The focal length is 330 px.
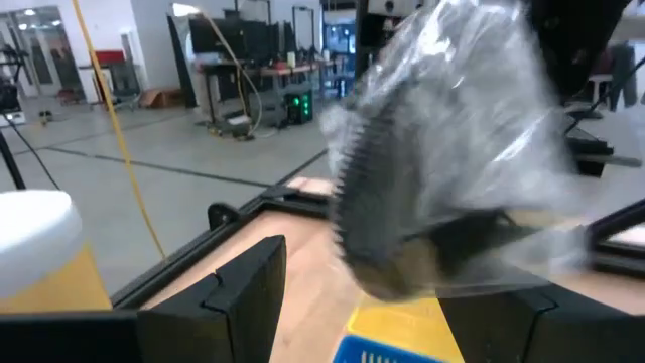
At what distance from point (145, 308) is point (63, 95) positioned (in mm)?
6382

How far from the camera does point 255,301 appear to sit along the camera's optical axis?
7.3 centimetres

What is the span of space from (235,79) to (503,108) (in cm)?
492.0

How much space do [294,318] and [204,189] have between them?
267.6 cm

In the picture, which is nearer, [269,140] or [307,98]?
[269,140]

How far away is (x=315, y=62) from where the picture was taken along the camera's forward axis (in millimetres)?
5289

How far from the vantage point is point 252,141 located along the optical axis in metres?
4.253

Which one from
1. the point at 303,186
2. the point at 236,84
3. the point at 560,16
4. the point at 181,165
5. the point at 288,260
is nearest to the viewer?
the point at 560,16

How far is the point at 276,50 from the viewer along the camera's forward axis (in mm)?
4827

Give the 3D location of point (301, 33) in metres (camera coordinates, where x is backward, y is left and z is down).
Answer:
(-5.130, 0.367, -2.387)

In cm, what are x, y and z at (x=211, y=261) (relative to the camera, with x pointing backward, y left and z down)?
(-50.3, 17.6, 11.8)

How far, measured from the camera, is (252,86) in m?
4.577

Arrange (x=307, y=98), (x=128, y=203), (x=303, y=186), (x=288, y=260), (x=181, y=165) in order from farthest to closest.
(x=307, y=98) → (x=181, y=165) → (x=128, y=203) → (x=303, y=186) → (x=288, y=260)

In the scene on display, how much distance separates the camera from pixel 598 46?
128mm

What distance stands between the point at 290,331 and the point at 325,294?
72 mm

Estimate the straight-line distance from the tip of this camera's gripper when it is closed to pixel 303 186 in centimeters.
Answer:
64.7

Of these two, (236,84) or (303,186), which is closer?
(303,186)

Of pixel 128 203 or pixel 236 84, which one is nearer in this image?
pixel 128 203

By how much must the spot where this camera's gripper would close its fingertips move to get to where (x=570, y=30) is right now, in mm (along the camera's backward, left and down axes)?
(-21, -89, -82)

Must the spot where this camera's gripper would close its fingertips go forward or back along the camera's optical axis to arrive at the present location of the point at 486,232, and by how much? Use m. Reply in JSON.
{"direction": "back", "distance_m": 0.048}

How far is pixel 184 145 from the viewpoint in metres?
4.123

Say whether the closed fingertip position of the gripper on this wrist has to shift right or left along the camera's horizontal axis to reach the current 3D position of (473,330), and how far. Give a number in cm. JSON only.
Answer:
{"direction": "right", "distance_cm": 2.6}

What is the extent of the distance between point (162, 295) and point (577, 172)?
35.30 inches

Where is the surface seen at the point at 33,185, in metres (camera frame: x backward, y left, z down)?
(-3.019, 2.725, -0.001)

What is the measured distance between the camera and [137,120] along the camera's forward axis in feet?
17.232

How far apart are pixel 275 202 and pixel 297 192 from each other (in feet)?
0.193

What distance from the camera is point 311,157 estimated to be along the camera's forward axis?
11.776ft
